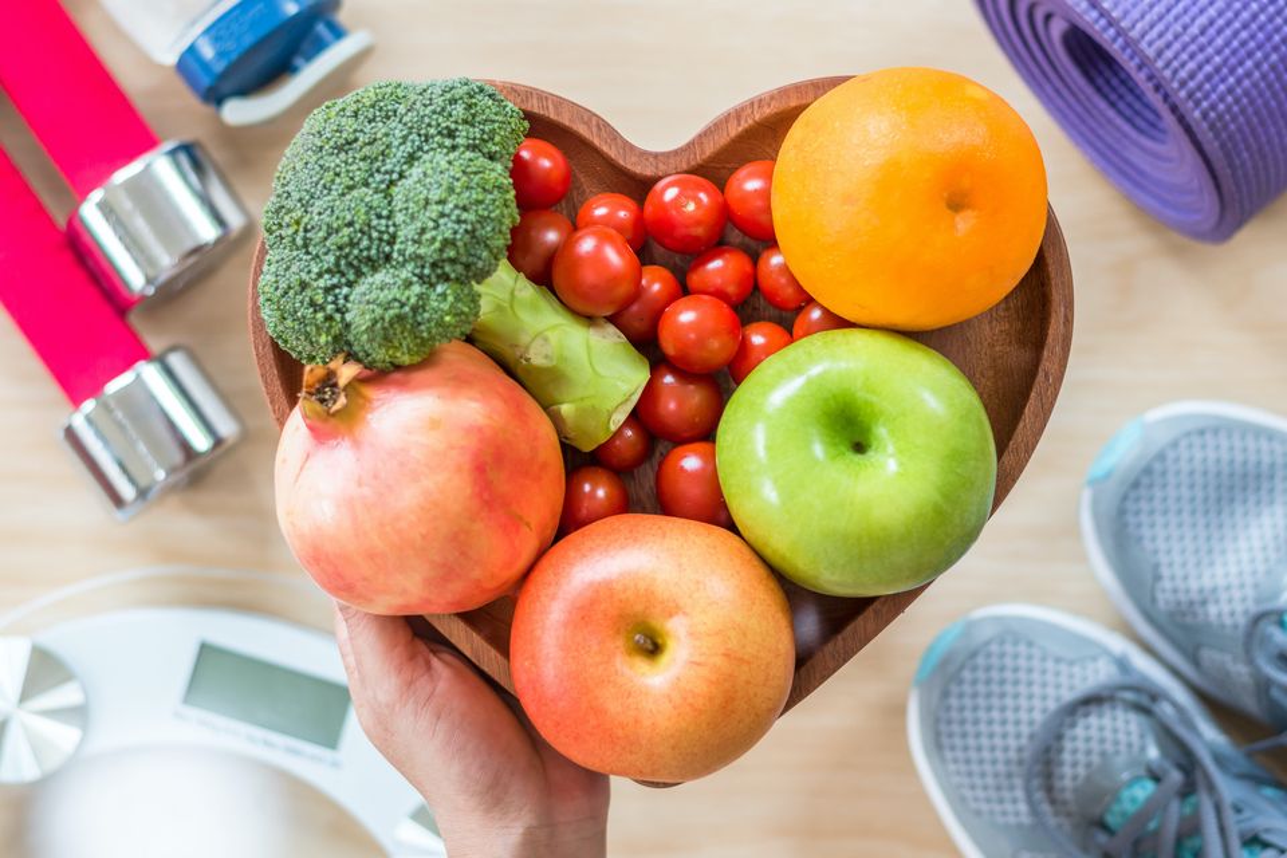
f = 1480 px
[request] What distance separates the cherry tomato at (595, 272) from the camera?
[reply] Roughly 42.5 cm.
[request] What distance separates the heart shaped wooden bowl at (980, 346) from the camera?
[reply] Roughly 45.8 cm.
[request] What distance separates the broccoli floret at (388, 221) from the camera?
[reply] Roughly 40.0 cm.
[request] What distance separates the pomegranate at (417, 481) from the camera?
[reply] Roughly 39.5 cm.
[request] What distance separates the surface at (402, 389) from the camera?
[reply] Roughly 40.3 cm.
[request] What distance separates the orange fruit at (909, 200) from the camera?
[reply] Roughly 40.2 cm.
